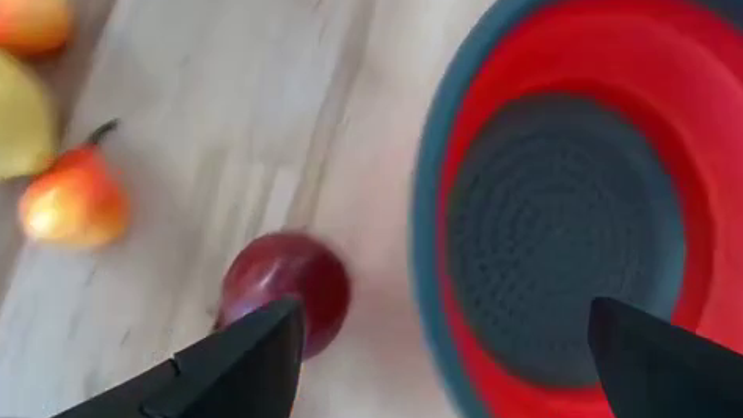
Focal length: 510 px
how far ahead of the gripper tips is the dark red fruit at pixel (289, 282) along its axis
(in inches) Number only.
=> 3.1
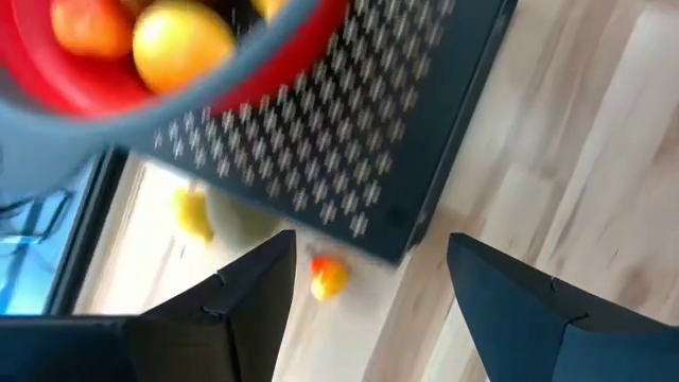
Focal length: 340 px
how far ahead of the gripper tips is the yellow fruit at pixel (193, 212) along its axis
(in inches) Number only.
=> 7.4
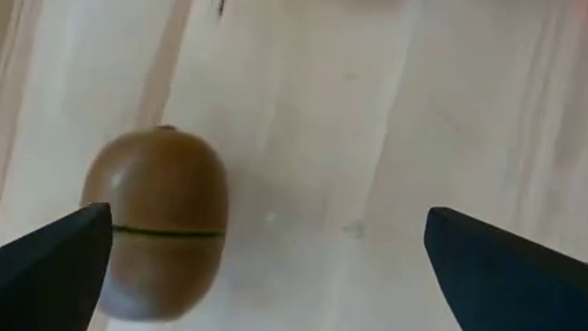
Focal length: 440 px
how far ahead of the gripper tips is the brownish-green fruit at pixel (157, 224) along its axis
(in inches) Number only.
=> 0.9
